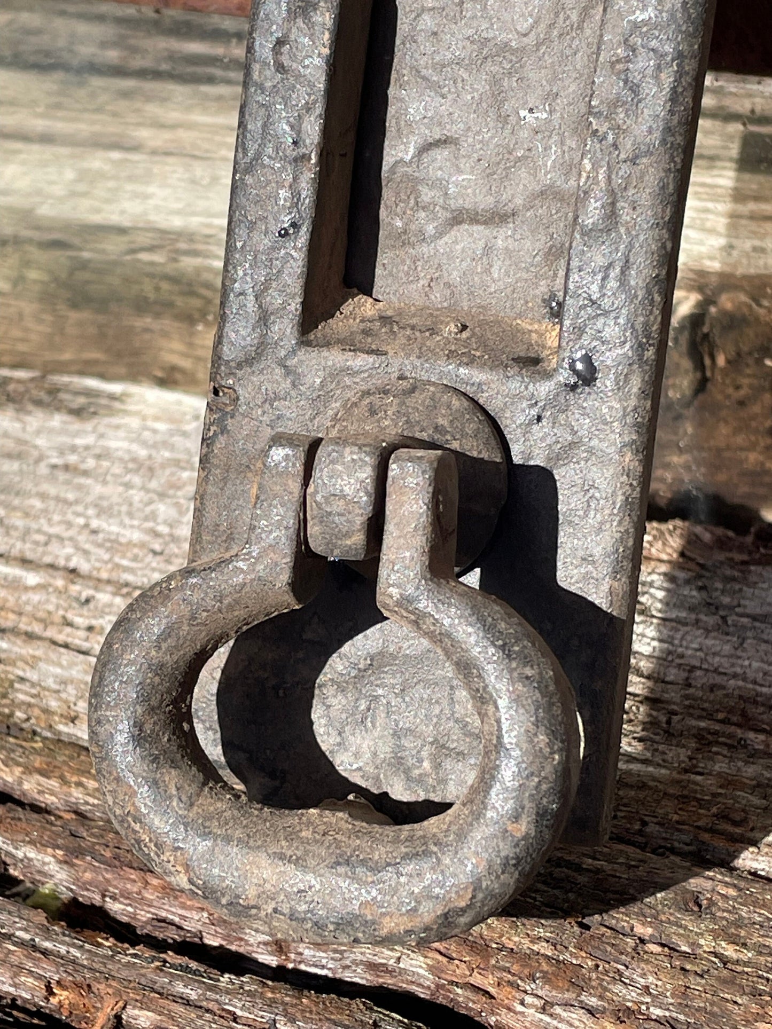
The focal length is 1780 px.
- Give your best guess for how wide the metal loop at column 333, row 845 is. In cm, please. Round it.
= 7
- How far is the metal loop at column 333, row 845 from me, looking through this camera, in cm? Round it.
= 24
